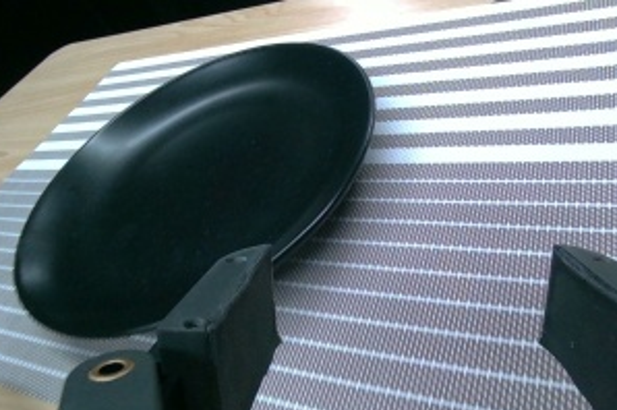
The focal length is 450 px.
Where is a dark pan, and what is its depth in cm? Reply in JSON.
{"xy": [214, 172], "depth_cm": 26.1}
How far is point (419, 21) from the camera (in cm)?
31.4
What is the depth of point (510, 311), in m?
0.165
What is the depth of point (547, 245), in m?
0.176
